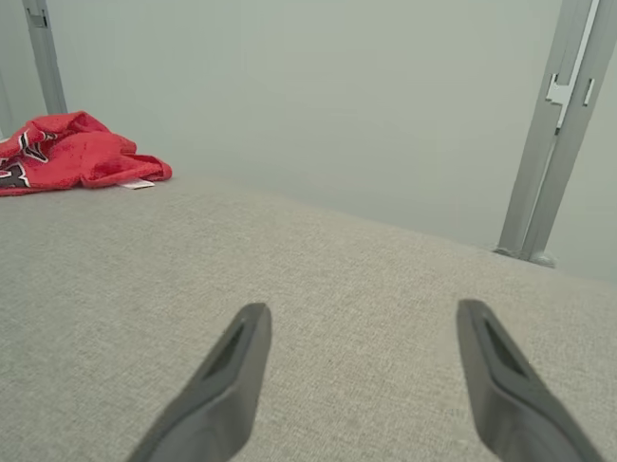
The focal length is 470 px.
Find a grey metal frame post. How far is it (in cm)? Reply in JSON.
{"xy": [551, 145], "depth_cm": 67.7}
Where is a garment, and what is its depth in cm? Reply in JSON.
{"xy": [62, 155], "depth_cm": 50.7}
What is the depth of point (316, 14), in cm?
72.9
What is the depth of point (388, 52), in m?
0.71
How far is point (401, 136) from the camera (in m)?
0.76
